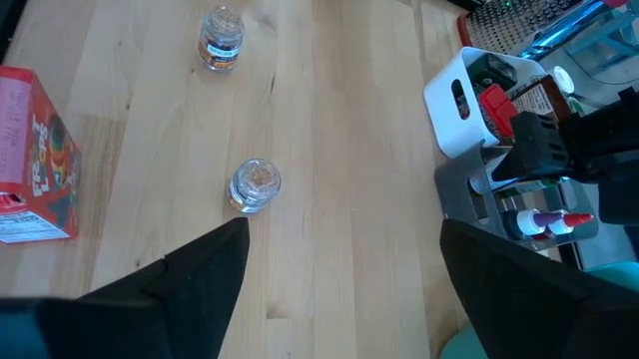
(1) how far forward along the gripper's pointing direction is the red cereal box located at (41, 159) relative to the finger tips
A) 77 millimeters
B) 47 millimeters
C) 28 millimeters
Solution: A
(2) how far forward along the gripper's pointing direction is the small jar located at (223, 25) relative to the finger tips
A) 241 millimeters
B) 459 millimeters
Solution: A
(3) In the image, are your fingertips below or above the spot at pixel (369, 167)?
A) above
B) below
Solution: B
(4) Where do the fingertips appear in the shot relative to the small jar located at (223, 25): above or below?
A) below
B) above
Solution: A
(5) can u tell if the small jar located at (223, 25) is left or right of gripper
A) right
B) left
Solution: B
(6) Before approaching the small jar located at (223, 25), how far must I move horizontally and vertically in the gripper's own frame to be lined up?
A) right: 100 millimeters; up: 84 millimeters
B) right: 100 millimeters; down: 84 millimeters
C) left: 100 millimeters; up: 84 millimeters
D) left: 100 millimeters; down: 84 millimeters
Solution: C
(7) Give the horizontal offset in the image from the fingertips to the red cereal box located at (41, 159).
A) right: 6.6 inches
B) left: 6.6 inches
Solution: B
